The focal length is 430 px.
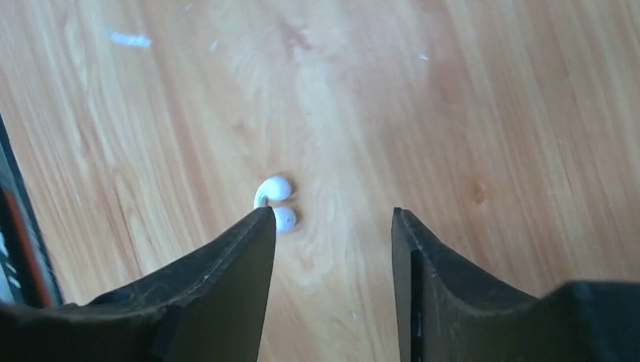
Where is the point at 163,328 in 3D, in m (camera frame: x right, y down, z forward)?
(-0.023, 0.022, 0.065)

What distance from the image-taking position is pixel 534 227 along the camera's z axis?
0.581 feet

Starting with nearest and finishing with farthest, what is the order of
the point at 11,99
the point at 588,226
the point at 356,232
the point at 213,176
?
the point at 588,226, the point at 356,232, the point at 213,176, the point at 11,99

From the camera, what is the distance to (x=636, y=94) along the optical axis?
0.157 m

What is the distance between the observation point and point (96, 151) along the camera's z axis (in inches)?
10.08

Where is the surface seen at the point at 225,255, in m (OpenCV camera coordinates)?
(-0.022, 0.018, 0.103)

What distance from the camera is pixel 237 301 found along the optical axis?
10.4cm

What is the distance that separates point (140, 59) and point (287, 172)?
10.5cm

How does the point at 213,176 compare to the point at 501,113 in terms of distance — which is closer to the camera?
the point at 501,113

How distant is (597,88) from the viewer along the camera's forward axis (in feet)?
0.530

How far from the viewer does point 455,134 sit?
184 millimetres

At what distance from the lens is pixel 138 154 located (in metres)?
0.246

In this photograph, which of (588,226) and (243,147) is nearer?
(588,226)

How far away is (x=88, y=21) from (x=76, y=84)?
0.120ft

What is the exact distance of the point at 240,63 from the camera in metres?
0.215

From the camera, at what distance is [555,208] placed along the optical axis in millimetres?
173

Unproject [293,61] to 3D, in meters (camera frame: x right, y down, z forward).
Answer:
(-0.012, -0.058, 0.205)

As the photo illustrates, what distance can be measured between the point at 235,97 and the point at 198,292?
0.152 metres

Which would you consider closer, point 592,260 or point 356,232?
point 592,260

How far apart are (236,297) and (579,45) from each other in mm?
158

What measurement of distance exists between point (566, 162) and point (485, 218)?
0.040 meters

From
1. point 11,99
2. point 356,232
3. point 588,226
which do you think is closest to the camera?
point 588,226

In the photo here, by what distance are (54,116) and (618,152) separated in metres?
0.297
